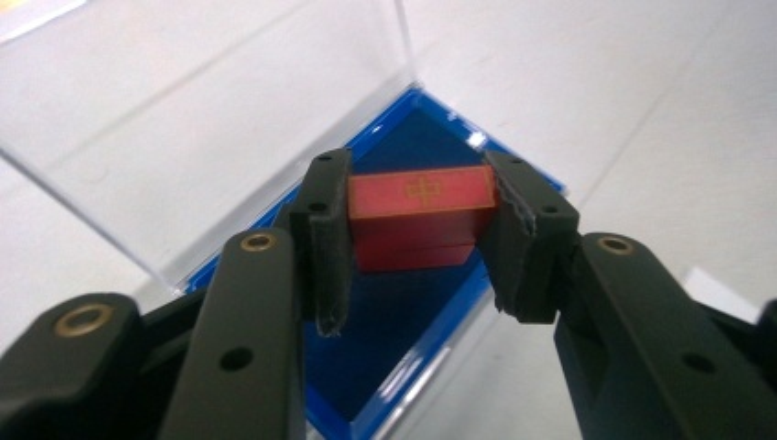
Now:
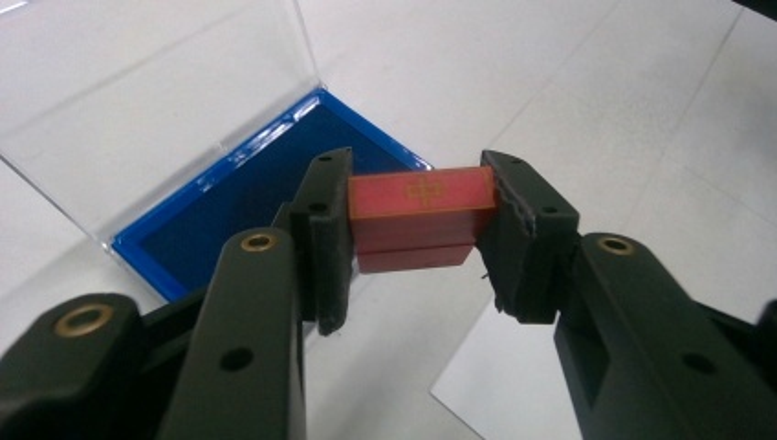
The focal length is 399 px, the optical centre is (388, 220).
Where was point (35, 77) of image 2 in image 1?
[98, 87]
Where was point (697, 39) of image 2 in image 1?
out of view
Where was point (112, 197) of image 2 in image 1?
[182, 225]
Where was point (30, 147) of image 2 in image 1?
[93, 168]
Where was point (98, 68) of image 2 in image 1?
[161, 73]
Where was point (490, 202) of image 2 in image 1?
on the gripper
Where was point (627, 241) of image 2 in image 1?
on the gripper
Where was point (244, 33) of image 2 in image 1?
[319, 24]
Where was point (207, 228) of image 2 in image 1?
hidden
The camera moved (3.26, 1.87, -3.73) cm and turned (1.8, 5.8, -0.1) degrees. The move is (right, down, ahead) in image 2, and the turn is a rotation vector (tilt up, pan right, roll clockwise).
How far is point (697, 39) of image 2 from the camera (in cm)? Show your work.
Match in image 1: out of view, so can't triangulate
Depth ≈ 34.2 cm
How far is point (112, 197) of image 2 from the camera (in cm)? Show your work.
Match in image 1: (182, 225)
Lens distortion: small
With the camera's turn undone = (182, 225) rotated by (-1.8, -5.8, 0.1) degrees = (128, 238)
Parallax in y = 238 − 197 = 41 px
Pixels from centre = 238 − 220 = 18 px
Depth = (focal length × move down − pixels from centre × move ahead) ÷ parallax = (399 × 1.87 − 18 × (-3.73)) ÷ 41 = (746.13 − (-67.14)) ÷ 41 = 813.27 ÷ 41 = 19.8 cm
